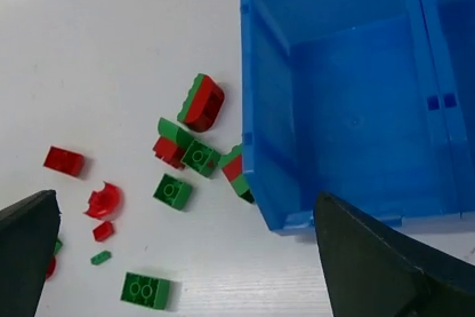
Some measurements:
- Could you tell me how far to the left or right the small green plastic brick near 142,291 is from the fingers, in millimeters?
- 60 mm to the left
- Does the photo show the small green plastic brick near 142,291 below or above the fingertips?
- below
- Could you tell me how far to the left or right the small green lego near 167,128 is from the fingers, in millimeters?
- 36 mm to the left
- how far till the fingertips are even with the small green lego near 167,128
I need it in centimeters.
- 26 cm
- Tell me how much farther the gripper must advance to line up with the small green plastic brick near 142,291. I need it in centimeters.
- 11 cm
